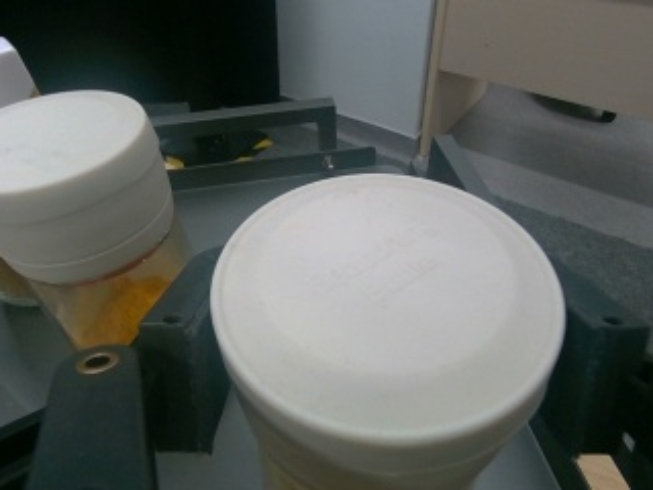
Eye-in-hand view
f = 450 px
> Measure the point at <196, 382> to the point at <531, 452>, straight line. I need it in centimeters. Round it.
It's about 19cm.
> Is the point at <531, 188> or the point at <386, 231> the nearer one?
The point at <386, 231> is closest.
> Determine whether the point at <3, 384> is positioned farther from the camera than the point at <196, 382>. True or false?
true
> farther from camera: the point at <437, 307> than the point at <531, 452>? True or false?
false
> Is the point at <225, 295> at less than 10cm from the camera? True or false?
true
